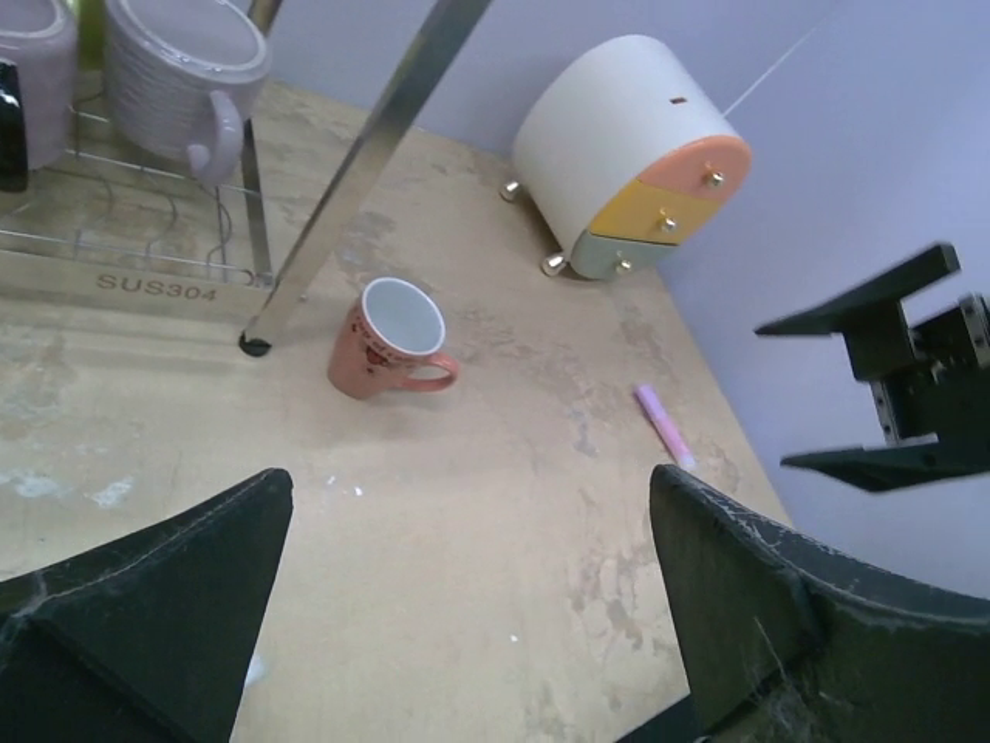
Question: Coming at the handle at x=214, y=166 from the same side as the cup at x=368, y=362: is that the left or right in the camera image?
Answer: right

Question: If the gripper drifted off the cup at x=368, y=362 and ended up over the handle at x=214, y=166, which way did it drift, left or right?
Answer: left

